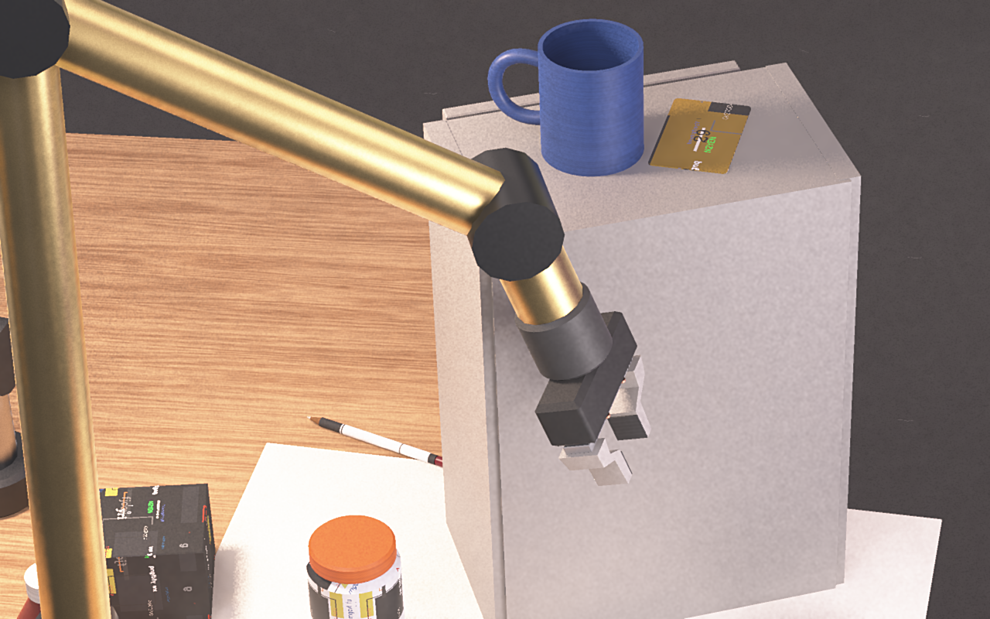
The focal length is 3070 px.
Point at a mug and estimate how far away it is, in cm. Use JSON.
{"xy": [582, 96], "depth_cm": 200.6}
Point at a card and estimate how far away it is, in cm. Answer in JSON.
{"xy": [700, 135], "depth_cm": 207.7}
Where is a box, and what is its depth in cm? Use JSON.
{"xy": [159, 551], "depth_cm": 219.2}
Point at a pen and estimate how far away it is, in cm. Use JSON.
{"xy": [378, 440], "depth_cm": 238.2}
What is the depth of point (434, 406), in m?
2.427
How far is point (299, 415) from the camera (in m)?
2.424
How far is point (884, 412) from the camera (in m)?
3.580
